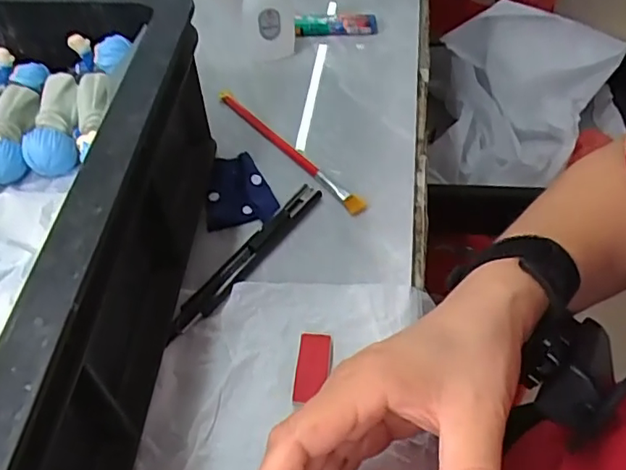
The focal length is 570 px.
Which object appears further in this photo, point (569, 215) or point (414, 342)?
point (569, 215)

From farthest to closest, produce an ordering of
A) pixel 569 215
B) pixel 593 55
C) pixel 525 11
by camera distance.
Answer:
pixel 593 55
pixel 525 11
pixel 569 215

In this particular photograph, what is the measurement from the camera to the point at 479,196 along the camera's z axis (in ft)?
1.912

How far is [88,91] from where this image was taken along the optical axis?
318 mm

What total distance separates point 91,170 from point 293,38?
0.278 metres

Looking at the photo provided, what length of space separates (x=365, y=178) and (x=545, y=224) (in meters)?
0.124

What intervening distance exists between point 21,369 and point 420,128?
1.078 ft

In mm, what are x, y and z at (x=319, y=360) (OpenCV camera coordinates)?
(3, 67, 309)

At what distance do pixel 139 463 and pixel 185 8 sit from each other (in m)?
0.240

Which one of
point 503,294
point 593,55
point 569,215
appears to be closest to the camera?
point 503,294

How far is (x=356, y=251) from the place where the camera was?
1.178 feet

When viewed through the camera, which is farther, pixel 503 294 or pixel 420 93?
pixel 420 93

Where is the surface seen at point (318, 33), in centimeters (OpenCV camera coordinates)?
(0.5, -16.8, 47.7)

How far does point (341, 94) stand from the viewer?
17.23 inches

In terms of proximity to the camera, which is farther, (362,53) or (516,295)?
(362,53)

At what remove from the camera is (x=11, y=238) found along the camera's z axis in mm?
296

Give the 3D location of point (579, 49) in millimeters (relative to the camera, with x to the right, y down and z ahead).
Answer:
(274, -191, 591)

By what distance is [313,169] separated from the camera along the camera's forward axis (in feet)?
1.299

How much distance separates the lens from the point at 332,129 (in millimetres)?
413

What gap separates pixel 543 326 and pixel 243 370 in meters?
0.154

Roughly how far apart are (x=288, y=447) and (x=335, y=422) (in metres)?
0.019

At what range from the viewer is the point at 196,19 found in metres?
0.549

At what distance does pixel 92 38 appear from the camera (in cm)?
34.3
